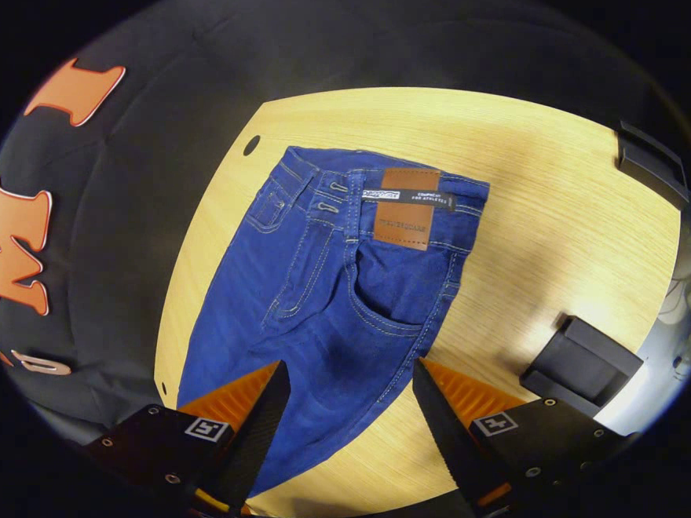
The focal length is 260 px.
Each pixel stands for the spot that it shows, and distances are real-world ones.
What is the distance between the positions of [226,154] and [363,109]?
41.2cm

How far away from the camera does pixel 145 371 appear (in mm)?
639

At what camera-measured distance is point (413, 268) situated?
157 millimetres

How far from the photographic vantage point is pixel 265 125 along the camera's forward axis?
44.0 centimetres

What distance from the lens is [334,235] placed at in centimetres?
20.4

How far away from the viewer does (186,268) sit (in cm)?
51.5

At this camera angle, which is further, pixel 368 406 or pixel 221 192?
pixel 221 192

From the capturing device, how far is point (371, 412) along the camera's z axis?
0.539 ft

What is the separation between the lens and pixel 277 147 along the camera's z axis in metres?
0.378

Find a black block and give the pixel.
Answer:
(581, 362)

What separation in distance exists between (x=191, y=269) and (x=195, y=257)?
3.4cm

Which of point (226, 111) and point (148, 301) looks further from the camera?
point (148, 301)

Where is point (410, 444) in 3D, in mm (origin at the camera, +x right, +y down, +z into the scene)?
(53, 171, 146)

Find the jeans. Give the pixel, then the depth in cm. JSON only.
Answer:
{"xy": [349, 268], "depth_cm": 19.5}

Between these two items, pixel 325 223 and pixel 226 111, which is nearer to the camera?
pixel 325 223

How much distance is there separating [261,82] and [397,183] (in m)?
0.565

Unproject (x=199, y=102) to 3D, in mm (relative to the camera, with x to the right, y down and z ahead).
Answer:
(-321, -391, 379)

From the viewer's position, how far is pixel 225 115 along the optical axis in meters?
0.451

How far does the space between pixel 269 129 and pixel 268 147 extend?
0.236 ft
